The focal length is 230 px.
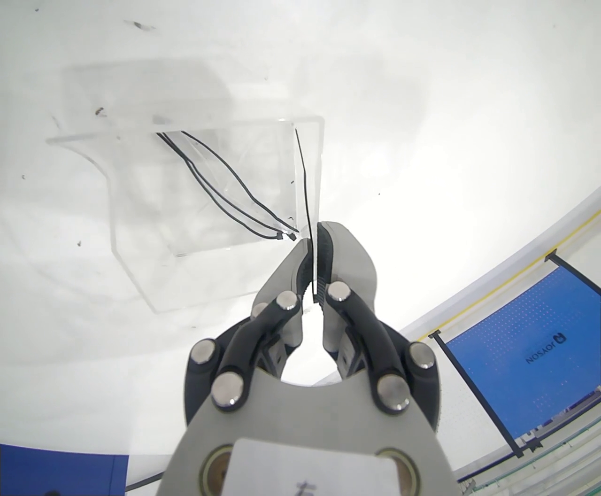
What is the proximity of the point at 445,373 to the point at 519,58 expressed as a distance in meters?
3.001

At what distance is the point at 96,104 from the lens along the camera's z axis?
3.42 inches

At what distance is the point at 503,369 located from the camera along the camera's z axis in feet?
6.680

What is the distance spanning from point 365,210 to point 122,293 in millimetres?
188

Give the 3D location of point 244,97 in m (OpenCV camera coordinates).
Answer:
(-0.028, -0.068, 0.104)

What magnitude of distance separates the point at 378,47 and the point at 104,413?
0.450m

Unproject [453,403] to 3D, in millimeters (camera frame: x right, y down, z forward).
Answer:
(1506, 1655, 2134)

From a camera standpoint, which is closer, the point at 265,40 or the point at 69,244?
the point at 265,40

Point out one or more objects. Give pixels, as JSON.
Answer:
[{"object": "clear box", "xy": [135, 281]}]

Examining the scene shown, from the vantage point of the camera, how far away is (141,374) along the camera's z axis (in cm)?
21.6

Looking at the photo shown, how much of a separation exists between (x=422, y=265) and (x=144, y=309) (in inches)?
10.50

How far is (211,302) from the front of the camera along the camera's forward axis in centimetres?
18.2

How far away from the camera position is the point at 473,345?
2.279 m

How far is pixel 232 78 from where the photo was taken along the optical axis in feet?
0.320

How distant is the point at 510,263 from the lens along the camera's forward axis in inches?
79.76

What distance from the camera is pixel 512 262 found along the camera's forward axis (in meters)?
2.029

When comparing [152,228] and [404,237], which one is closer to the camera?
[152,228]

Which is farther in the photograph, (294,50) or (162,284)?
(162,284)
